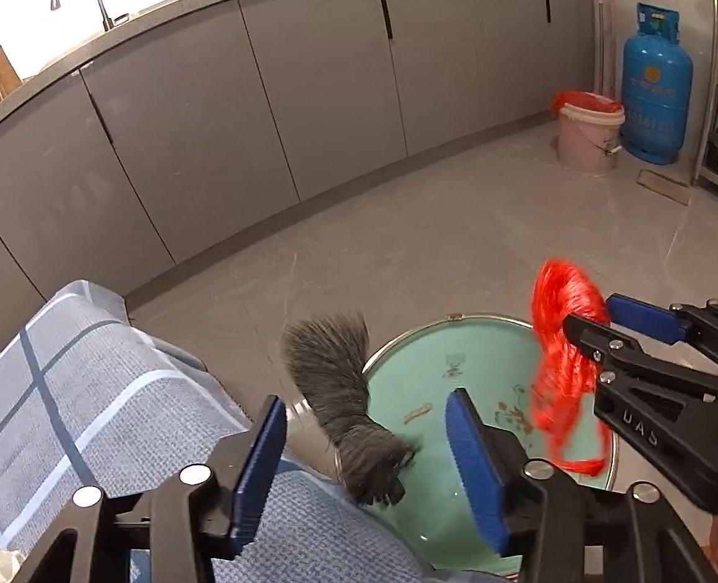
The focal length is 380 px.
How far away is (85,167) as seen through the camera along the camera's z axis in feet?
2.470

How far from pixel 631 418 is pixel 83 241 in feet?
3.763

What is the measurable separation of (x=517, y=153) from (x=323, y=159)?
75.8 cm

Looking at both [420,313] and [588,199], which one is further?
[588,199]

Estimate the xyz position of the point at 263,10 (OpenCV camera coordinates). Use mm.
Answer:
(-241, -717, 757)

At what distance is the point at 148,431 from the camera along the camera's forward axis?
182mm

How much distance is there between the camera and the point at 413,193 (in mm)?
1215

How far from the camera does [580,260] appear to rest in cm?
88.2

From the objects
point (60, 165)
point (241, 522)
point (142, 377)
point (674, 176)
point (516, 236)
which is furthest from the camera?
point (674, 176)

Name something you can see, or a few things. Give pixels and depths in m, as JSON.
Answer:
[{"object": "green basin", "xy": [429, 358], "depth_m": 0.343}, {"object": "blue checked cloth", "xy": [76, 393], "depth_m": 0.210}]

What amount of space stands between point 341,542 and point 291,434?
2.043 ft

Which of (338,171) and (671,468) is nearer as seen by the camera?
(671,468)

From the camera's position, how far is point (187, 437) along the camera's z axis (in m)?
0.177

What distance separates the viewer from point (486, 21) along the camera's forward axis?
41.34 inches

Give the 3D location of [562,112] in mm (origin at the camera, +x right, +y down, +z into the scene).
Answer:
(685, -612, 1064)

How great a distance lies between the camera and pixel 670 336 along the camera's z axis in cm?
15.1

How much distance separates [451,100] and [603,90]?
909 millimetres

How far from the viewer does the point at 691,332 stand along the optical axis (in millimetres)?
138
